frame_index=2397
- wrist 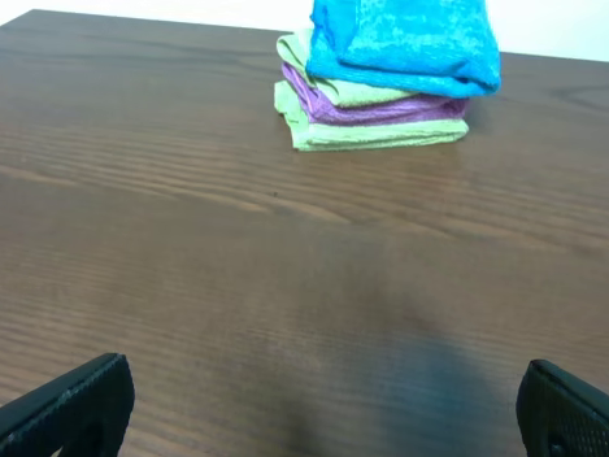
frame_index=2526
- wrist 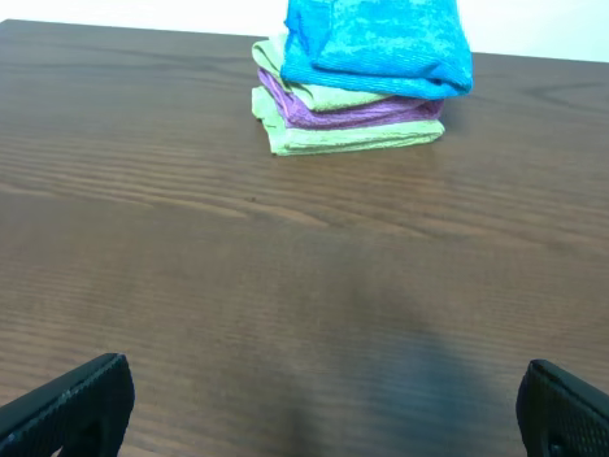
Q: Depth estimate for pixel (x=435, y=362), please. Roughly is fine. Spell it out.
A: twenty-four centimetres
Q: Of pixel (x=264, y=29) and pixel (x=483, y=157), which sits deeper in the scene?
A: pixel (x=264, y=29)
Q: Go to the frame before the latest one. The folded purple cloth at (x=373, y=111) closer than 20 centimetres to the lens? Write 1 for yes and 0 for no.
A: 0
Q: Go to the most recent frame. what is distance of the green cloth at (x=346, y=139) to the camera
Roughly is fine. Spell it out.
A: thirty-seven centimetres
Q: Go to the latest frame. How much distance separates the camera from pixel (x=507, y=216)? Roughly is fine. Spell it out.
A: thirty-two centimetres
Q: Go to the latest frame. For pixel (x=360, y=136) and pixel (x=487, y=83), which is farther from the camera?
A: pixel (x=487, y=83)
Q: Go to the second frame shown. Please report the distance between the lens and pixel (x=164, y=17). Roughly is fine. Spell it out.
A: sixty centimetres
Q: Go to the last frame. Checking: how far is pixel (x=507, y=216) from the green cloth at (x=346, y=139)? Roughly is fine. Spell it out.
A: fifteen centimetres
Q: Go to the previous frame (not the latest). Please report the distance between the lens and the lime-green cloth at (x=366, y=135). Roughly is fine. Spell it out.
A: thirty-six centimetres
